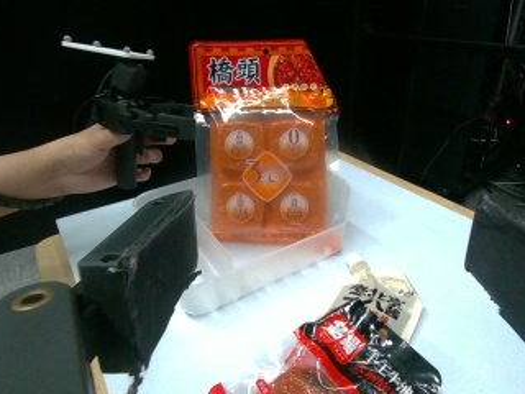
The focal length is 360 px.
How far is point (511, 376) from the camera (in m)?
0.31
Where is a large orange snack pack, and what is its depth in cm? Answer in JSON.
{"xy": [264, 99], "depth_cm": 45.1}
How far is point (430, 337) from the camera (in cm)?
34.9
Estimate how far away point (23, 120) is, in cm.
104.9
